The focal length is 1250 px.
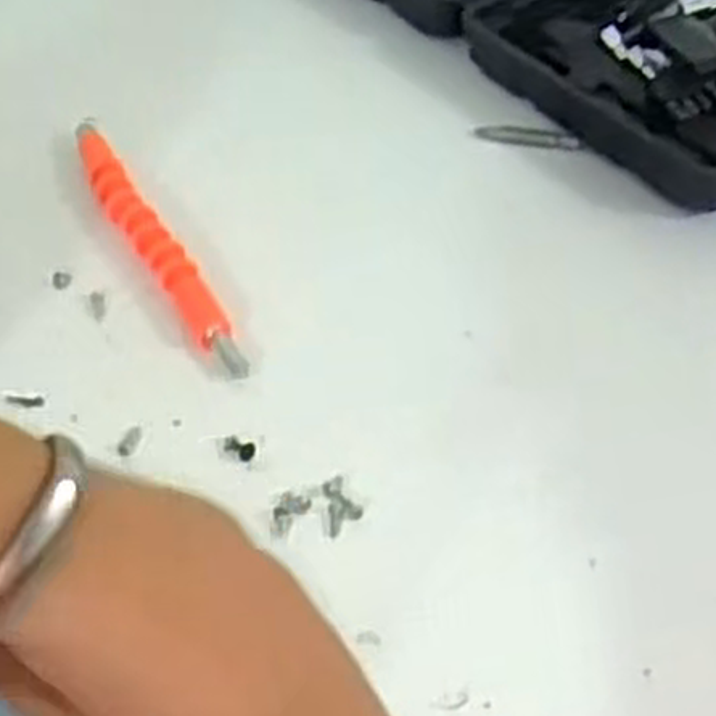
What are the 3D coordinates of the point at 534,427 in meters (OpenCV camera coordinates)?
(0.065, 0.026, 0.458)

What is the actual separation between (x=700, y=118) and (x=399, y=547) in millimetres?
260

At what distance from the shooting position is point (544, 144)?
0.57 meters

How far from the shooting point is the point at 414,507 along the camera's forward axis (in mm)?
432

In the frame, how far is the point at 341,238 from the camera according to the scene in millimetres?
533

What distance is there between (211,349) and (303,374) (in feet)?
0.12

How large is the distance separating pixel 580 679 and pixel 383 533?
0.278ft

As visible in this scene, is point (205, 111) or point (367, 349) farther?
point (205, 111)

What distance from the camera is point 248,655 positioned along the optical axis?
0.14 meters

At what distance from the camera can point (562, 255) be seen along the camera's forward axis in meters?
0.52

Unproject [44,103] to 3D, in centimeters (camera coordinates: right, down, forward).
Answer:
(-14.4, -11.6, 60.3)

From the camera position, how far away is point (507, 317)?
500 mm

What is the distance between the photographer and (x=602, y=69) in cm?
59.6

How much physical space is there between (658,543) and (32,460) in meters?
0.32

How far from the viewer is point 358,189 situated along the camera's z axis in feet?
1.81

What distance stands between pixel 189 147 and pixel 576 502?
10.15 inches

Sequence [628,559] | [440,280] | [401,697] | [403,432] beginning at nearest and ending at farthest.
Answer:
[401,697] < [628,559] < [403,432] < [440,280]

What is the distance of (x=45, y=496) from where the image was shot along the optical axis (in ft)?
0.43

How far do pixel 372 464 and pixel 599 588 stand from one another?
9.3 cm

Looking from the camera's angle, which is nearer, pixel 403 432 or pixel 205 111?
pixel 403 432

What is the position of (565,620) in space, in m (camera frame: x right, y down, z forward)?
(0.067, 0.085, 0.398)

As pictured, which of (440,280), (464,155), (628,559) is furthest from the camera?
(464,155)

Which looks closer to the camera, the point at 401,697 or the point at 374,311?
the point at 401,697
